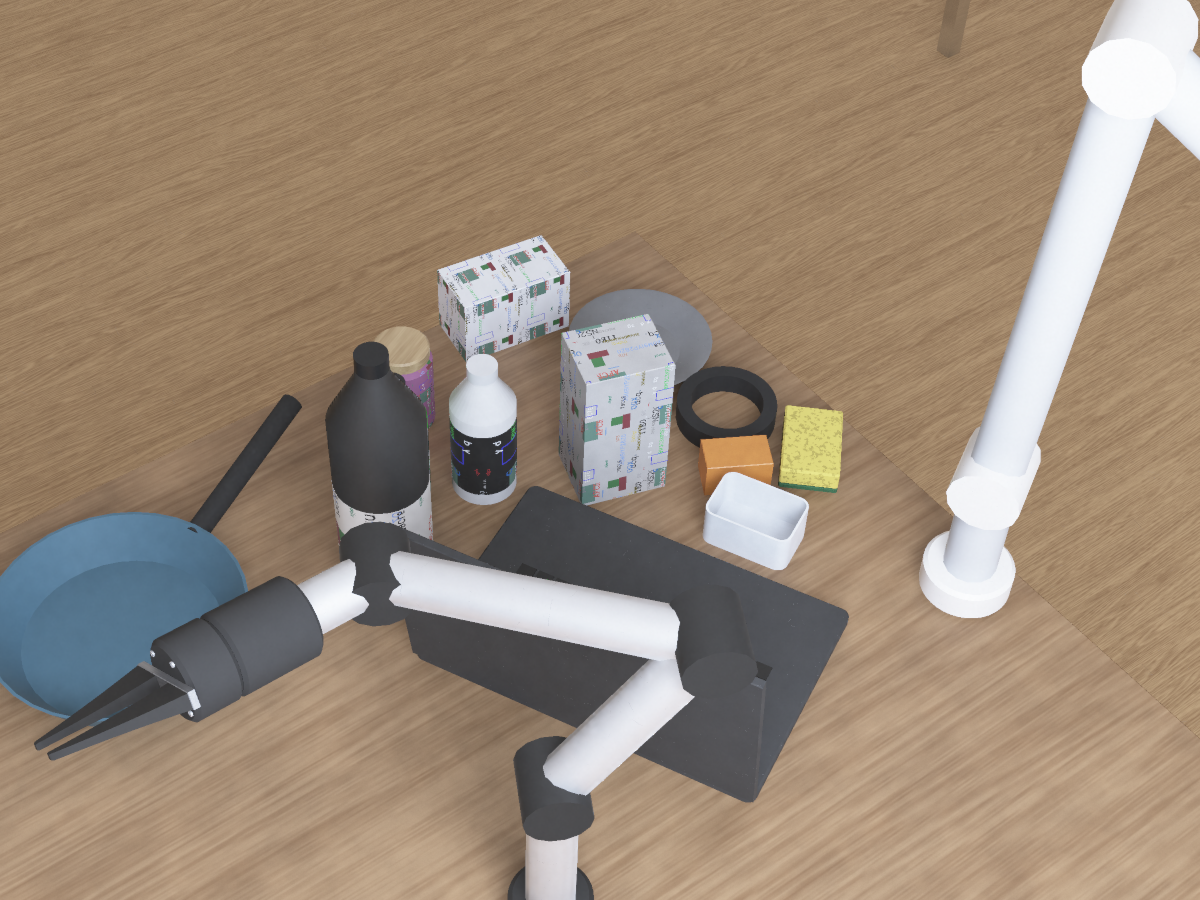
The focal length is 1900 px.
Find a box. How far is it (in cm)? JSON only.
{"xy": [734, 459], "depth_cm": 189.1}
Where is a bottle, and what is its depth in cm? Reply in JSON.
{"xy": [379, 448], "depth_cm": 162.2}
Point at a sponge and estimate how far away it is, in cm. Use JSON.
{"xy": [811, 449], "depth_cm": 192.3}
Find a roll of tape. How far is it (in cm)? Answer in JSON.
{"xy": [724, 383], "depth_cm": 200.3}
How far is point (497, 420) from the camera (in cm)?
181.2
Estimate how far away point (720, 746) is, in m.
1.607
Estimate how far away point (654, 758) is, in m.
1.690
